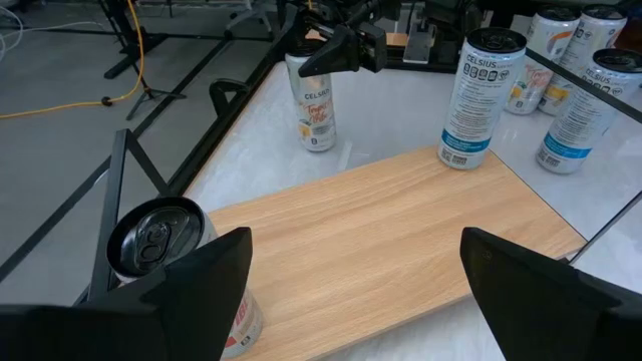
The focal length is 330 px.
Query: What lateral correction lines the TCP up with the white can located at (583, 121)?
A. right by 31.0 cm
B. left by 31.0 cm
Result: A.
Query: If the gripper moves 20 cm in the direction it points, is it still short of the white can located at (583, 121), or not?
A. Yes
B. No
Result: A.
